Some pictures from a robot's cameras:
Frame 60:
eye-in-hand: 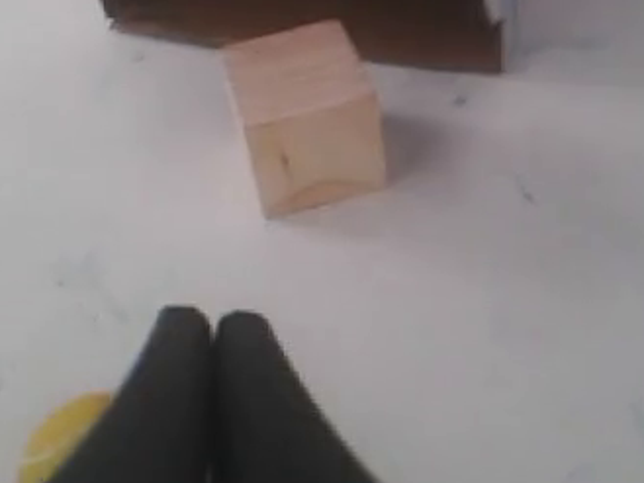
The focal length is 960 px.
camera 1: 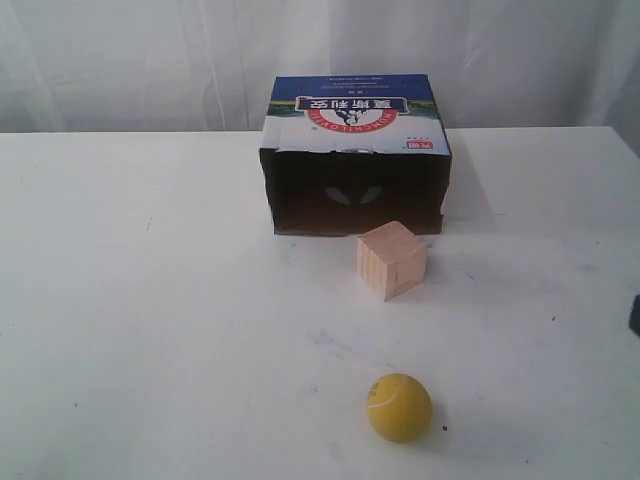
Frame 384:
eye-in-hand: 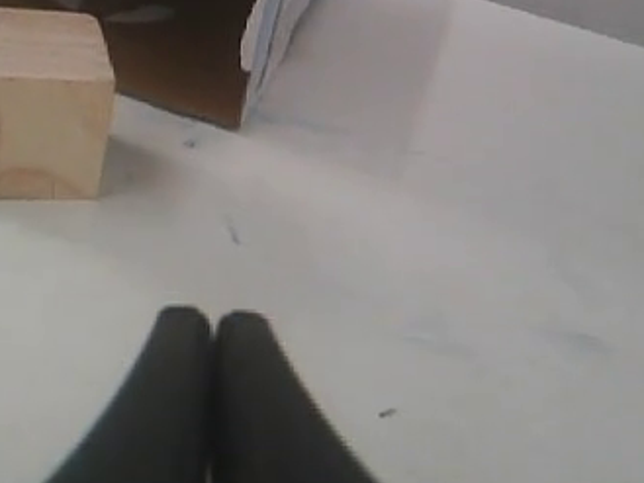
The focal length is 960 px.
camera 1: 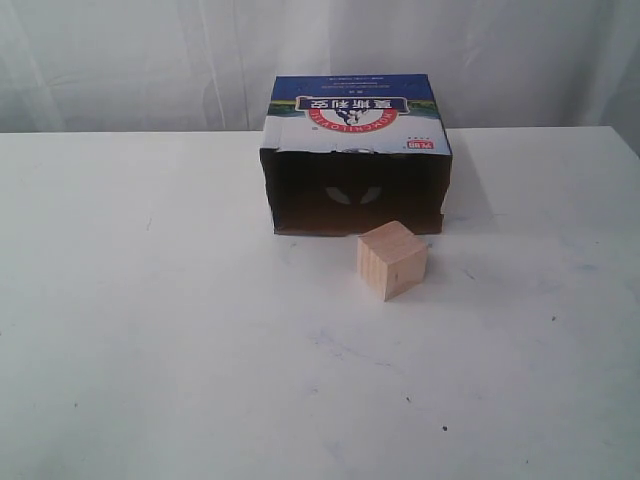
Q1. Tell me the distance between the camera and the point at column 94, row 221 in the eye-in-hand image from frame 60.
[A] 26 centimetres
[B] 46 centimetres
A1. B

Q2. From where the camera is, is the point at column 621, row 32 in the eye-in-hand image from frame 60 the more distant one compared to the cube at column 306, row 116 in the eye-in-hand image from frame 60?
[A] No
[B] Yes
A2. B

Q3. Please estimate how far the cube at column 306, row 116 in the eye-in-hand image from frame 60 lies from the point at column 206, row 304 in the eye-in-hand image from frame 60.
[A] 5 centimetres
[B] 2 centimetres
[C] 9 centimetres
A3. C

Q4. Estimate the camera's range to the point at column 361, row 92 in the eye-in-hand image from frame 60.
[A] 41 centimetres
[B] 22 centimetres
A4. A

